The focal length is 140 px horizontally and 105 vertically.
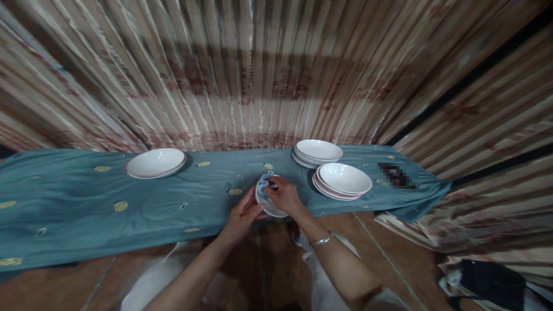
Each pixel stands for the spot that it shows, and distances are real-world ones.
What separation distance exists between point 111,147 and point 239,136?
0.895m

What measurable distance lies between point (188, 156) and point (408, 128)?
1.032 metres

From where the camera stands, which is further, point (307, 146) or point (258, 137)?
point (258, 137)

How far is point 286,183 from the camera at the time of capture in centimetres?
33.4

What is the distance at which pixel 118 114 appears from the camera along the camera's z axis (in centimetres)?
80.8

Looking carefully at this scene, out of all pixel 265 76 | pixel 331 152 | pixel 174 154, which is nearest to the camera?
pixel 174 154

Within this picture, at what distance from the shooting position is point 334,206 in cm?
44.3

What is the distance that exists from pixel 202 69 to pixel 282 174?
2.590ft

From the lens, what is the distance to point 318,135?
1.111 metres

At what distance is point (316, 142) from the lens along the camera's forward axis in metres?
0.555

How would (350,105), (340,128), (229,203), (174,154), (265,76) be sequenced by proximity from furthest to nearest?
(340,128) > (350,105) > (265,76) > (174,154) > (229,203)

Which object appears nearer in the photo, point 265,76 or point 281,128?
point 265,76

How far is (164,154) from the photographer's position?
46.2 cm

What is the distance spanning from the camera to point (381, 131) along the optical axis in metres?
1.085

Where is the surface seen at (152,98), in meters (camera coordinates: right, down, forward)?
(-0.666, -0.444, 0.771)

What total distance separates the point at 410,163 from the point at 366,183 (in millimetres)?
378

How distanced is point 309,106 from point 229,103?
52.7 cm

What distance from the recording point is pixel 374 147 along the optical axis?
0.730 metres

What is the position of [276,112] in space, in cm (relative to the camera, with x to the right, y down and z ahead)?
(3.2, -43.1, 96.6)

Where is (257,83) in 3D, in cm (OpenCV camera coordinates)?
(-8.6, -57.0, 79.2)

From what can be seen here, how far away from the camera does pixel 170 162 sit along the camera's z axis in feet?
1.468

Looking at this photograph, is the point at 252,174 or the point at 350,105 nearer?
the point at 252,174

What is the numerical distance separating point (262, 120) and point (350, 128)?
722mm
